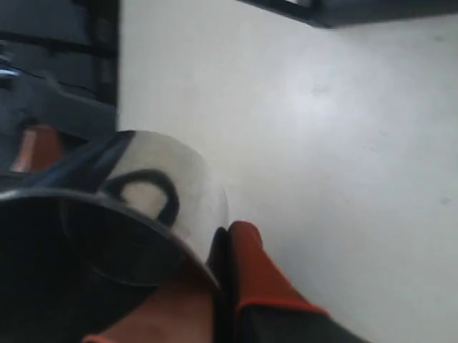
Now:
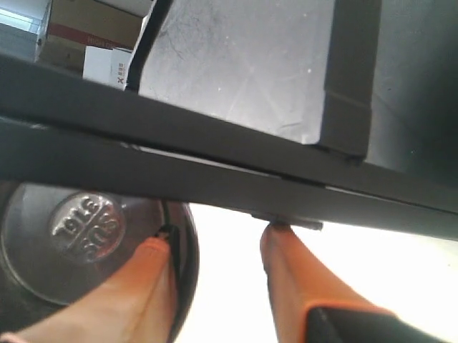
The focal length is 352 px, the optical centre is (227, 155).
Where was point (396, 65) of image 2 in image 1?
out of view
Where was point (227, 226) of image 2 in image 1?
[274, 67]
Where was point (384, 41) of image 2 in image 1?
out of view
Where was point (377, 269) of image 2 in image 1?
out of view
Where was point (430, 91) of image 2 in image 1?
out of view
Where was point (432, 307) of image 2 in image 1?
out of view
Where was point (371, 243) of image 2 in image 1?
out of view
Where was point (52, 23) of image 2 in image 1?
out of view
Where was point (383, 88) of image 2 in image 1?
out of view
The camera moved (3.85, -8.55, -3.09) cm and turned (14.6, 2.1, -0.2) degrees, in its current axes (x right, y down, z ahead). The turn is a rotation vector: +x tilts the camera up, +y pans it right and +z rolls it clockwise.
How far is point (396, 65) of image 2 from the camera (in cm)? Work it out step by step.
Match in image 1: out of view, so can't triangulate
Depth by eye ~ 27.9 cm
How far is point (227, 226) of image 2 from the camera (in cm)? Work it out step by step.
Match in image 1: (274, 67)
Lens distortion: small
With the camera's turn undone = (274, 67) rotated by (-14.6, -2.1, 0.2) degrees = (260, 159)
Shift in y = 159 - 226 = -67 px
Pixels from centre = 159 - 155 = 4 px
Depth = (focal length * move down - pixels from centre * move ahead) / shift = (352 * (-8.55) - 4 * (-3.09)) / (-67) = (-3009.6 - (-12.36)) / (-67) = -2997.24 / (-67) = 44.7 cm
